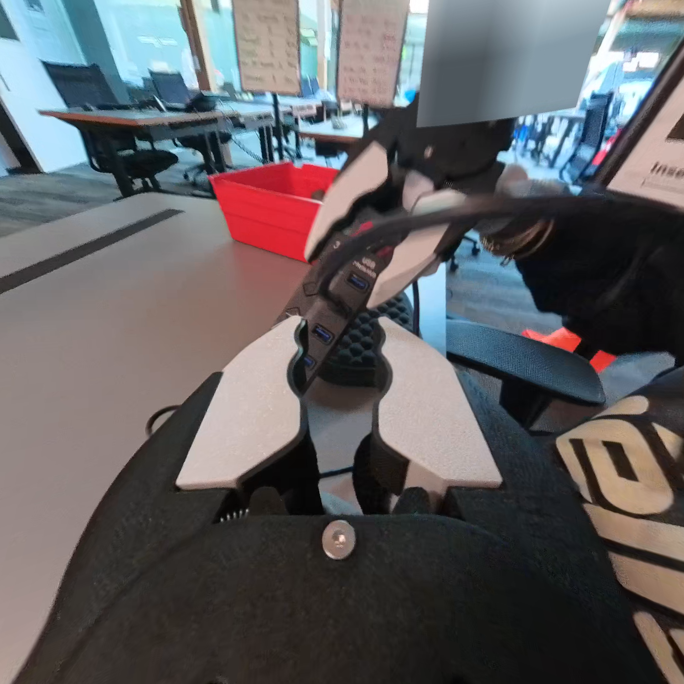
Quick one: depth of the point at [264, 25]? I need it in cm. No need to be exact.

It's about 108 cm away.

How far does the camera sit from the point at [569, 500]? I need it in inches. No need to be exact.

Its depth is about 2 in.

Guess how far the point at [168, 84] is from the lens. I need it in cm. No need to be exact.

307 cm.

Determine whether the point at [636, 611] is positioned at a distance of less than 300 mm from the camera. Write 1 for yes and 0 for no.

1

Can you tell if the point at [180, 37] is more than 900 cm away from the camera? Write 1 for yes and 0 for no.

0

